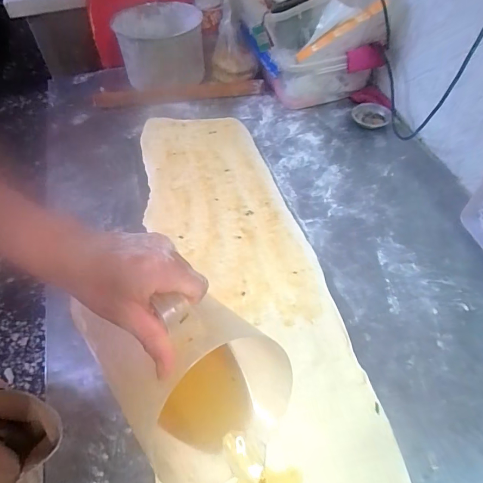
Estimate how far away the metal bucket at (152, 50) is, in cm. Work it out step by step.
Endpoints: (111, 28), (201, 28)
True span ≈ 22.5 cm
Apparent span = 201 − 111 = 90 px
Focal length ≈ 370 px
Depth = focal length × true span ÷ apparent span = 370 × 22.5 ÷ 90 = 92.5 cm
